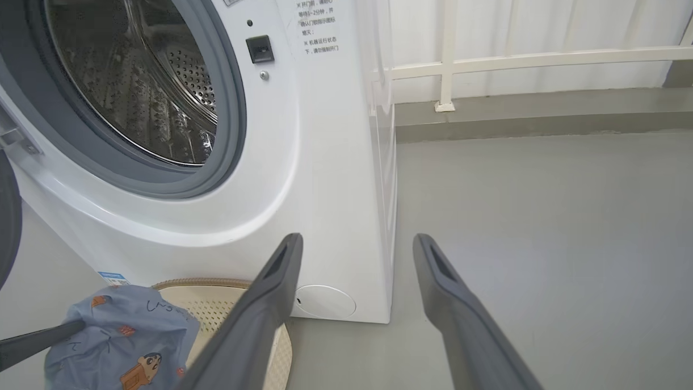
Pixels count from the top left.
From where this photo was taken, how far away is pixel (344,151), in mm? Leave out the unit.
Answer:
271
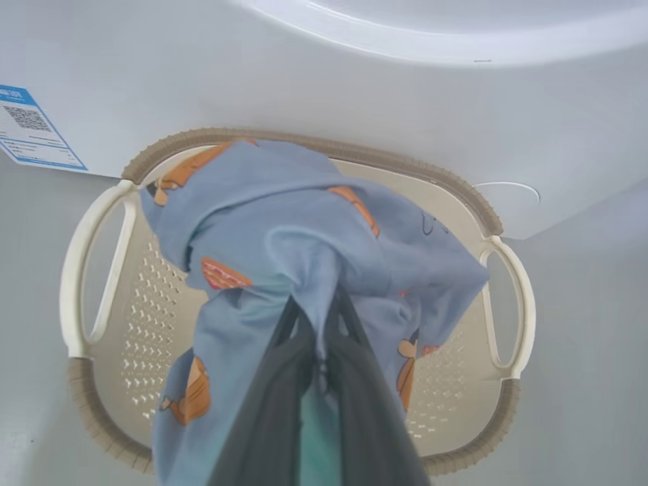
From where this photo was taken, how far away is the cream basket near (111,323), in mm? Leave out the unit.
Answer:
199
